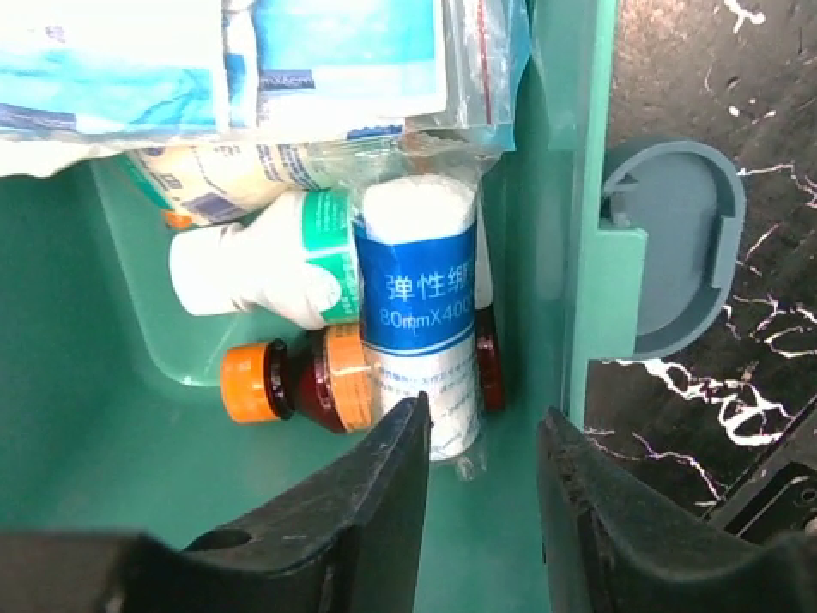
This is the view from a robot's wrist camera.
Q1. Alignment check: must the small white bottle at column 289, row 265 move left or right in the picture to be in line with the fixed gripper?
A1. right

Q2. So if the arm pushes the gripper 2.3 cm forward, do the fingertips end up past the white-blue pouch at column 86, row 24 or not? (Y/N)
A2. N

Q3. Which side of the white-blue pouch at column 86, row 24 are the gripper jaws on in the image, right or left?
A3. right

